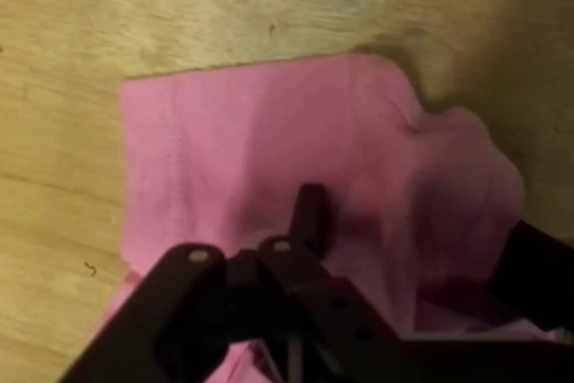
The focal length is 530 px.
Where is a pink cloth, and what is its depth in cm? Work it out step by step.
Location: (250, 131)
Opposite edges: (127, 178), (522, 203)
Apparent size = √((522 − 127)² + (203 − 178)²) = 396 px
Physical size ≈ 11.9 cm
Depth = focal length × physical size / apparent size = 530 × 11.9 / 396 = 15.9 cm
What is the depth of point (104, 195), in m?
0.178
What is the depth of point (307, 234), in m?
0.135
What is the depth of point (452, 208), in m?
0.142
